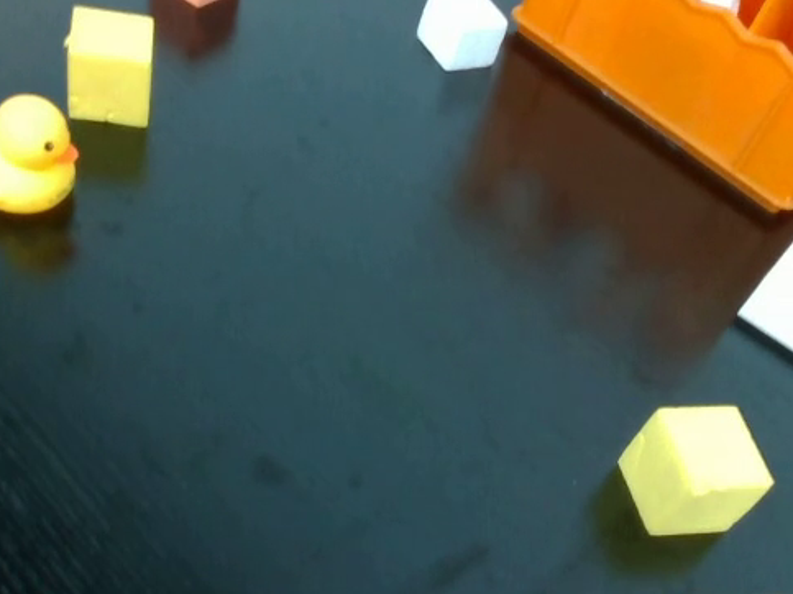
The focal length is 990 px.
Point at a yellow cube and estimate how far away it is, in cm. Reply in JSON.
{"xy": [695, 468], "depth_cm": 36.2}
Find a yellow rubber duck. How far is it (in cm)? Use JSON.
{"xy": [13, 150], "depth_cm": 39.2}
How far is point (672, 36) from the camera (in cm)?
51.9
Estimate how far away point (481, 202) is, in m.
0.482
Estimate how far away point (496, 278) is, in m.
0.453
